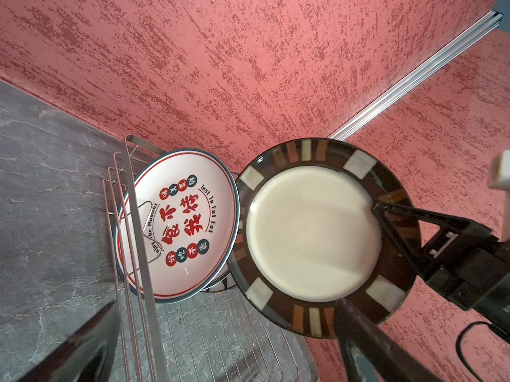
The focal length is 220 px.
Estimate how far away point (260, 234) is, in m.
0.301
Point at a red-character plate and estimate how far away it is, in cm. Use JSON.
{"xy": [187, 185], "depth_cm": 32.4}
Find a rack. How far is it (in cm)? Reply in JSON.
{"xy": [204, 337], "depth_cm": 37.1}
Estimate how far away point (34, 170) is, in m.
0.303
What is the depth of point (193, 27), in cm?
39.6
